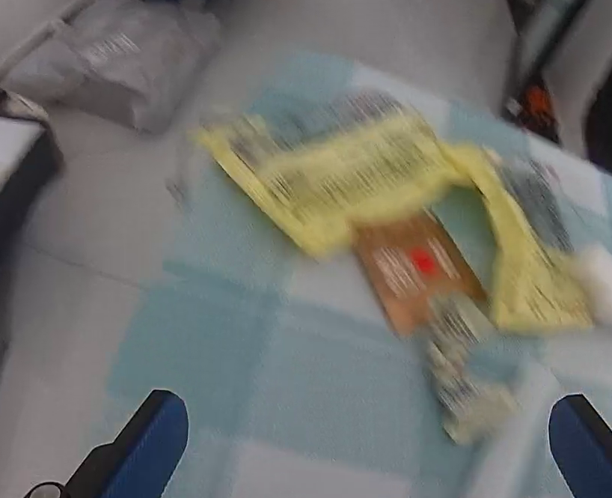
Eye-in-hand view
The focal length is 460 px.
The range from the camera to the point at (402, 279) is 22.7 cm.
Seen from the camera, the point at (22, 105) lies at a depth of 62.3 cm.
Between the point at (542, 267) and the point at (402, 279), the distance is 8.1 cm.
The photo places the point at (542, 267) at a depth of 22.9 cm.
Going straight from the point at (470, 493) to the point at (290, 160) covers 17.9 cm.
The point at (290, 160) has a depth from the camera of 22.8 cm.
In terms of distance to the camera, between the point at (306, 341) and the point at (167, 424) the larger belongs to the point at (306, 341).
